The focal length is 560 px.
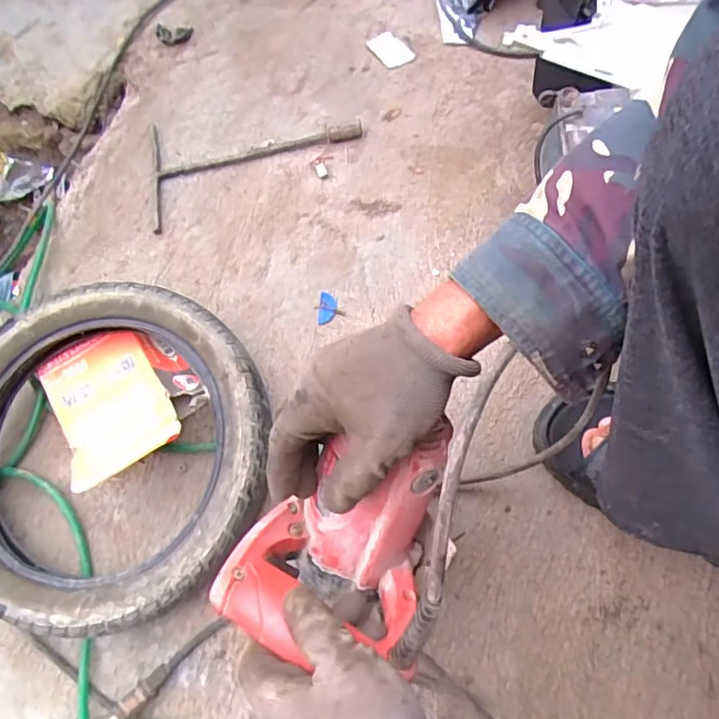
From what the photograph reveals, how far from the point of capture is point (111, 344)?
61.0 centimetres

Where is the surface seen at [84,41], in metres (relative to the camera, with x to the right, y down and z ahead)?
(-0.415, -0.479, 0.845)

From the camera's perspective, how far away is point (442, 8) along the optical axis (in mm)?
757

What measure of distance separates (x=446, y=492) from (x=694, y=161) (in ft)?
0.588

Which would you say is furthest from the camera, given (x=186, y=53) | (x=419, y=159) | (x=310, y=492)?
(x=186, y=53)

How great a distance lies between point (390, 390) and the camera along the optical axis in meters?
0.316

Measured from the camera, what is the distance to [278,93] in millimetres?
750

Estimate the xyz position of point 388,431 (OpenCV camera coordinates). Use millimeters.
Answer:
(16, 41, 319)

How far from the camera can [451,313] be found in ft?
1.036

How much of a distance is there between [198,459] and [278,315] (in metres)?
0.180

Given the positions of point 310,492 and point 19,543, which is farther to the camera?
point 19,543

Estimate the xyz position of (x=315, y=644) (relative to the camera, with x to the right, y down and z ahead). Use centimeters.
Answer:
(-2.5, 16.1, 31.7)

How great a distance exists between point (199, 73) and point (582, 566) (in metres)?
0.780

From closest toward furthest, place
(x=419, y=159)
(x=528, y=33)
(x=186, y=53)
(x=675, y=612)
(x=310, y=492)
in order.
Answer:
(x=310, y=492), (x=675, y=612), (x=528, y=33), (x=419, y=159), (x=186, y=53)

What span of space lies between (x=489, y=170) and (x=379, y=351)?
43.5cm

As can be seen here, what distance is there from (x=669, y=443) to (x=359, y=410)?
0.182m

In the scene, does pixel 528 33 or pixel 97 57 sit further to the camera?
pixel 97 57

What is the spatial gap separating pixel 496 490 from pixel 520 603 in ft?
0.328

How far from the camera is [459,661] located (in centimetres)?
49.2

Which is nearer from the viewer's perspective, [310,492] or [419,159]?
[310,492]

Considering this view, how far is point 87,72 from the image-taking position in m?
0.855

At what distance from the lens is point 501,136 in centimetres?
68.6

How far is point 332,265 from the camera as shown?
660 millimetres
